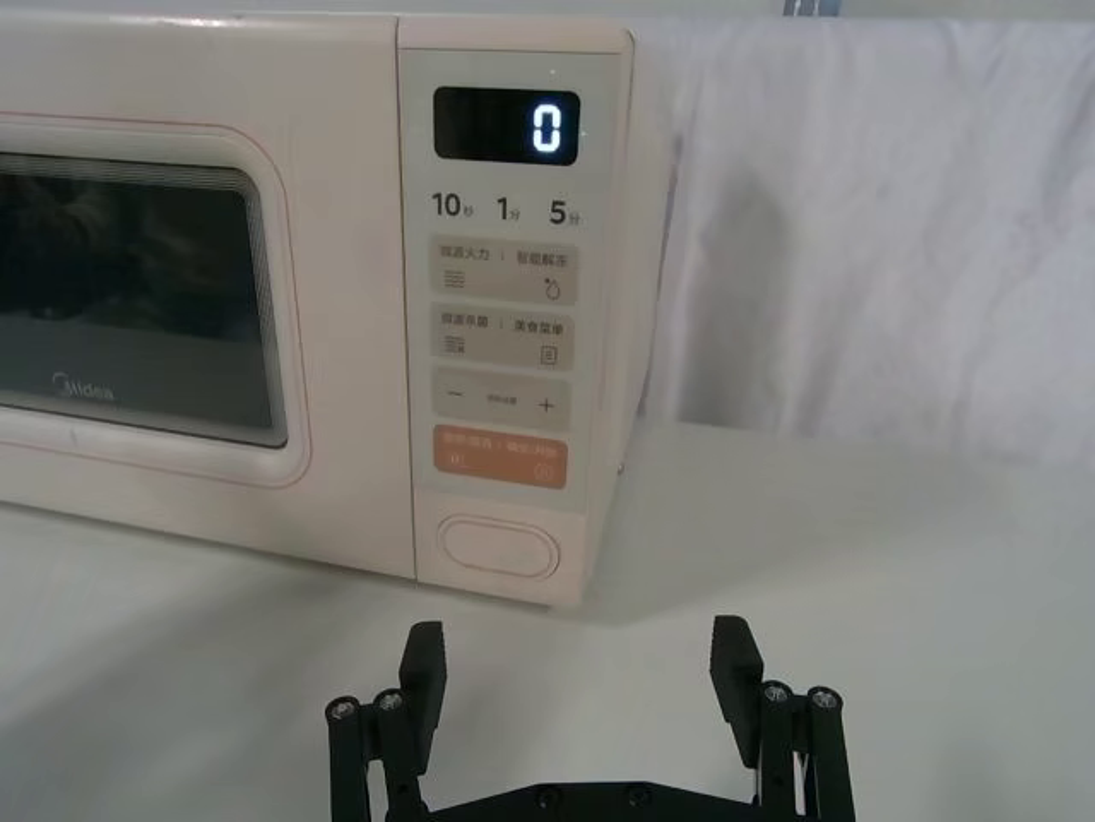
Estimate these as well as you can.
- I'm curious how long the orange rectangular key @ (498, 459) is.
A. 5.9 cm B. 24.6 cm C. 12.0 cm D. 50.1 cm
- A
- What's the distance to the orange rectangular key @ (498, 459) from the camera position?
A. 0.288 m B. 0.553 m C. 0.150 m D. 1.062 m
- A
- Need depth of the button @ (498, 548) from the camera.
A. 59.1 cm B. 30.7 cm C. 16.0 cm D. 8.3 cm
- B
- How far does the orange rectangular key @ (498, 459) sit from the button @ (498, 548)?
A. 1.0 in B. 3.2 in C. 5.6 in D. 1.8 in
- D
